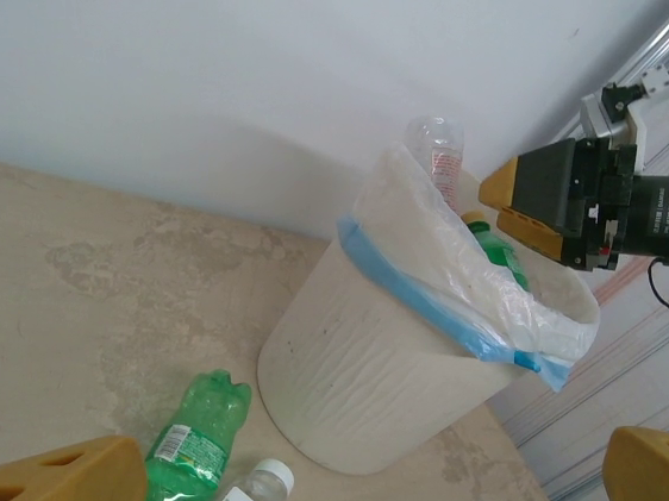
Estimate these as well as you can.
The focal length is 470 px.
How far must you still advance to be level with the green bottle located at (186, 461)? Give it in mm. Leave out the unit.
194
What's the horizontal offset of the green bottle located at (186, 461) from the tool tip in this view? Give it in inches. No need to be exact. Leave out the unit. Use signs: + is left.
+6
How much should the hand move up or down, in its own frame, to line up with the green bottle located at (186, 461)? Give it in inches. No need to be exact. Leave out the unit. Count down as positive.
+8
